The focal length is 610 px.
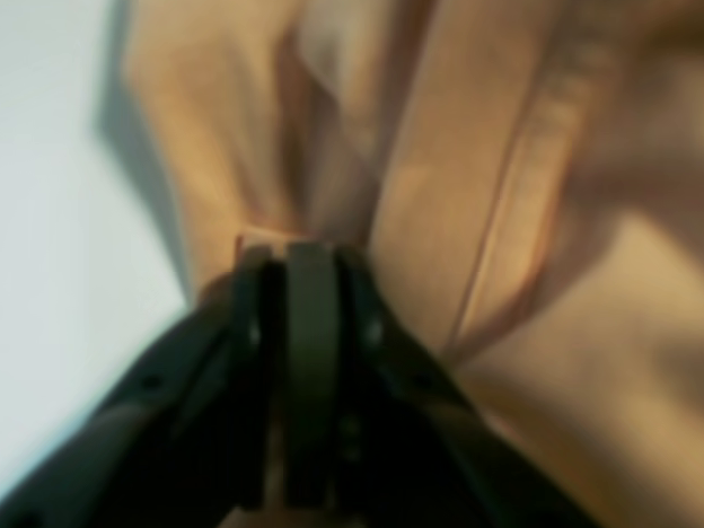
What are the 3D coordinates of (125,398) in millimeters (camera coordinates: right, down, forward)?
(-31, 18, 79)

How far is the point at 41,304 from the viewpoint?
0.339ft

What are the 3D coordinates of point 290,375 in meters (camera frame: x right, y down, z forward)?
(-0.010, 0.017, 0.094)

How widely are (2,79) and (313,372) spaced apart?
0.07 metres

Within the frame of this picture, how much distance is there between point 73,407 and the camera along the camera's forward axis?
0.340ft

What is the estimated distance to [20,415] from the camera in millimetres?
100

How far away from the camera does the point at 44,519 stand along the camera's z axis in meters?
0.06

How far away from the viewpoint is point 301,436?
0.311ft

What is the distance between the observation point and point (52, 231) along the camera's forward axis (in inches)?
4.16

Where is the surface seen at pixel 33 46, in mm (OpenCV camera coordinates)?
(-57, -39, 108)

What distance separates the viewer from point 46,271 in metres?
0.10

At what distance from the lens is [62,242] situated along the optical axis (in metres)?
0.11

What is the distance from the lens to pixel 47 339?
0.10m
